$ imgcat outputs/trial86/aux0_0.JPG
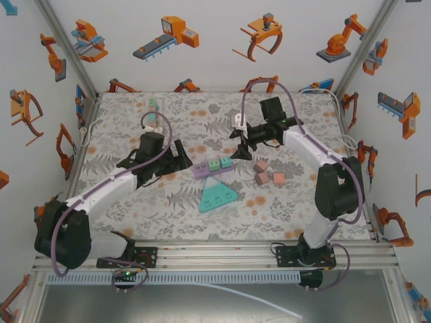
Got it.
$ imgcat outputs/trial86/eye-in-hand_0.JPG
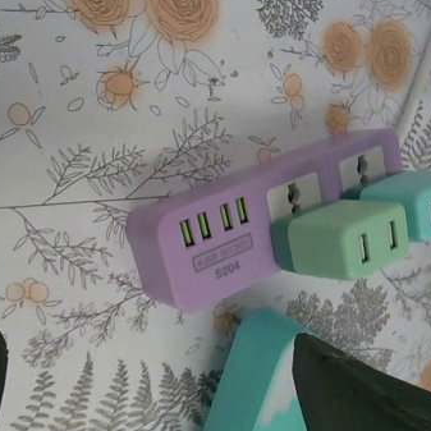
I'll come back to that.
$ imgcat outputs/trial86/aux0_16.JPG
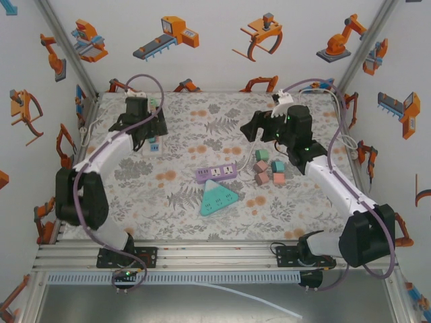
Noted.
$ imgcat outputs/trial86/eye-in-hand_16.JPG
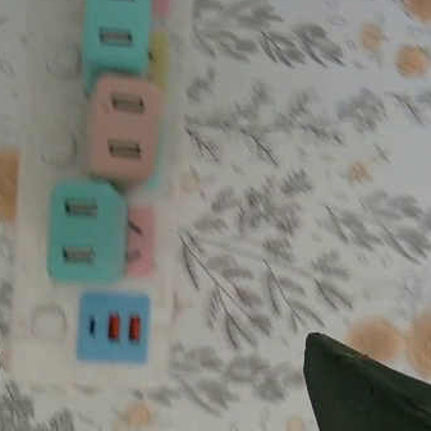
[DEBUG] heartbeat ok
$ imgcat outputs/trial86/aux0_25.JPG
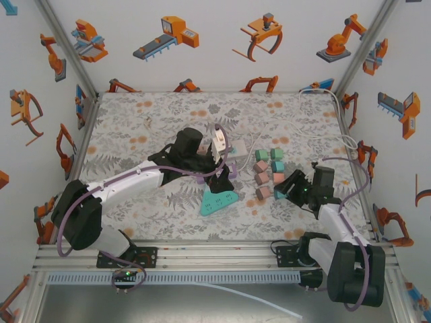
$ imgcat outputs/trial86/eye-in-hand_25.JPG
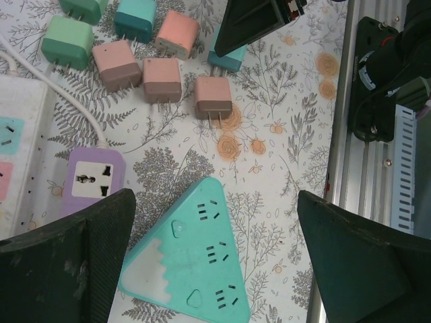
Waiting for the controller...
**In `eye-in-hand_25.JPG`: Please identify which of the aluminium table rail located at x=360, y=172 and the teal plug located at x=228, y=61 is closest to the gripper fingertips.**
teal plug

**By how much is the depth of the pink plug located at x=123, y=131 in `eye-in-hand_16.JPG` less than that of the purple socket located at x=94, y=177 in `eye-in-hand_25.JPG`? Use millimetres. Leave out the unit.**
56

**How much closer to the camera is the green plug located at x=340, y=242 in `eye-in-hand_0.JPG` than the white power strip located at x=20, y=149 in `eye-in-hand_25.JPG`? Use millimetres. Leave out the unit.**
34

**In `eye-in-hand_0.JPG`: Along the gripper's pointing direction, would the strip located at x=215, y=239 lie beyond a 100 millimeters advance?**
nope

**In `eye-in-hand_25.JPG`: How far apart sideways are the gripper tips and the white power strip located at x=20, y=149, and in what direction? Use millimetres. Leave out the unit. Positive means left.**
+179

